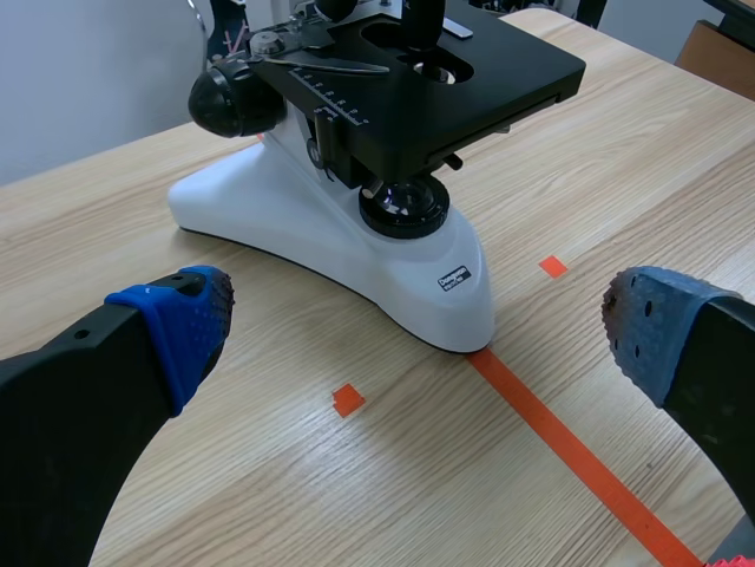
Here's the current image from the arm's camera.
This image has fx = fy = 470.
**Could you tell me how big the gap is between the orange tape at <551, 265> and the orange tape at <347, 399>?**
Approx. 20 cm

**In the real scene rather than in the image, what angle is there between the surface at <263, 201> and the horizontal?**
Approx. 22 degrees

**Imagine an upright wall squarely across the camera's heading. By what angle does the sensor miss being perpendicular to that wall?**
Approx. 39 degrees

